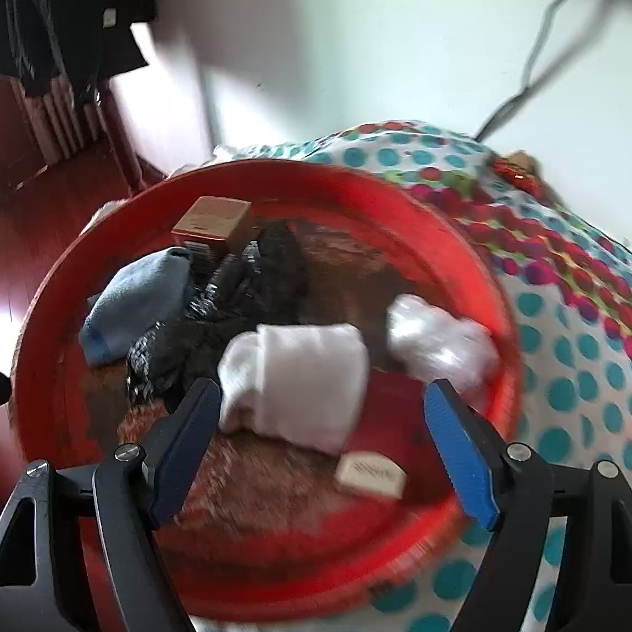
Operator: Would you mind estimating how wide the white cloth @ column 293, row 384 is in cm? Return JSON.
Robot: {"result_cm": 6.8}
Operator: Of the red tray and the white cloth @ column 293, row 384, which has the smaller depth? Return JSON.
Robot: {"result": "white cloth"}
